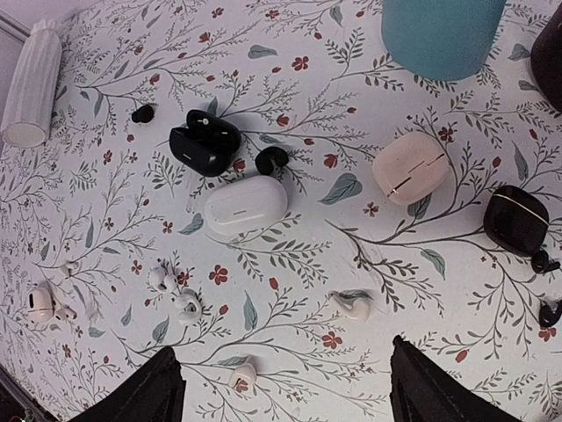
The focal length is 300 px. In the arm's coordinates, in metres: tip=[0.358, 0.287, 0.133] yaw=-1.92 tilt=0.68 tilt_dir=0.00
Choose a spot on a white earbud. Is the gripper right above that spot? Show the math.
White earbud: pixel (354, 305)
Where the gripper would land: (330, 310)
Offset right in the image: about 0.018 m
Offset up in the image: about 0.004 m
Image right, in the arm's axes = (cos(yaw), sin(yaw)) = (cos(-1.92), sin(-1.92)) = (-0.342, -0.940)
Image up, in the arm's axes = (-sin(yaw), cos(yaw)) = (0.940, -0.342)
Move = offset right * image right + offset up * image up = 0.018 * (-0.342, -0.940) + 0.004 * (0.940, -0.342) = (-0.002, -0.018) m
Goal = tip + move = (0.358, 0.287) + (-0.002, -0.018) = (0.356, 0.269) m
Distance to move = sqrt((-0.002)^2 + (-0.018)^2) = 0.018 m
Lined up (within 0.02 m)? 0.018 < 0.02, so yes
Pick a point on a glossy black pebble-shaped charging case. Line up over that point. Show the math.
Glossy black pebble-shaped charging case: pixel (515, 219)
Where the gripper would land: (330, 310)
Offset right in the image: about 0.141 m
Offset up in the image: about 0.055 m
Image right, in the arm's axes = (cos(yaw), sin(yaw)) = (cos(-1.92), sin(-1.92)) = (-0.342, -0.940)
Image up, in the arm's axes = (-sin(yaw), cos(yaw)) = (0.940, -0.342)
Move = offset right * image right + offset up * image up = 0.141 * (-0.342, -0.940) + 0.055 * (0.940, -0.342) = (0.003, -0.151) m
Goal = tip + move = (0.358, 0.287) + (0.003, -0.151) = (0.361, 0.136) m
Distance to move = sqrt(0.003^2 + (-0.151)^2) = 0.151 m
Lined up already (within 0.02 m)? 0.151 >= 0.02, so no
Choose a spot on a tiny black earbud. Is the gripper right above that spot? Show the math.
Tiny black earbud: pixel (143, 114)
Where the gripper would land: (330, 310)
Offset right in the image: about -0.182 m
Offset up in the image: about 0.189 m
Image right, in the arm's axes = (cos(yaw), sin(yaw)) = (cos(-1.92), sin(-1.92)) = (-0.342, -0.940)
Image up, in the arm's axes = (-sin(yaw), cos(yaw)) = (0.940, -0.342)
Move = offset right * image right + offset up * image up = -0.182 * (-0.342, -0.940) + 0.189 * (0.940, -0.342) = (0.240, 0.106) m
Goal = tip + move = (0.358, 0.287) + (0.240, 0.106) = (0.598, 0.393) m
Distance to move = sqrt(0.240^2 + 0.106^2) = 0.262 m
Lined up (within 0.02 m)? 0.262 >= 0.02, so no
